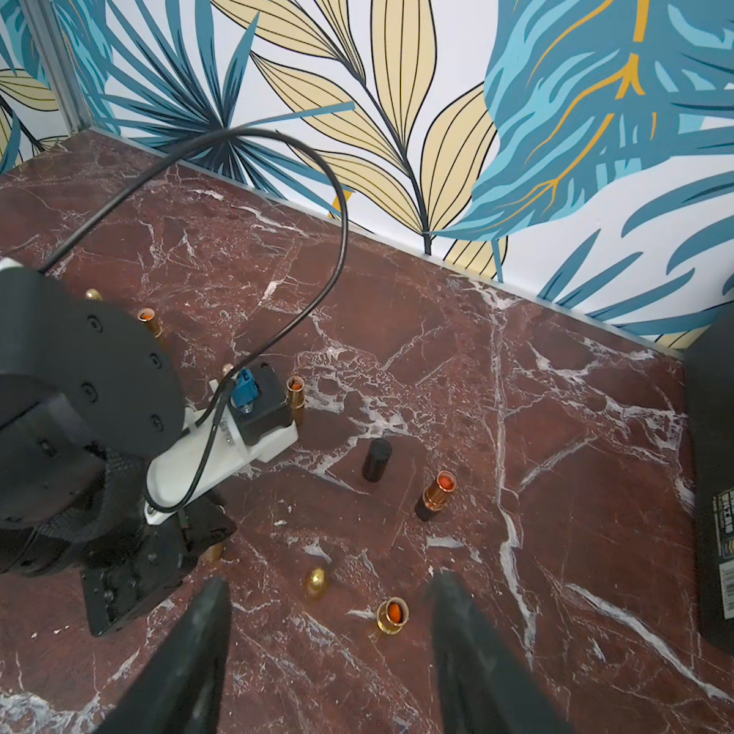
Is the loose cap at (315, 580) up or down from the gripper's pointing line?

down

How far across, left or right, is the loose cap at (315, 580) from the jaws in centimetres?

left 1.1

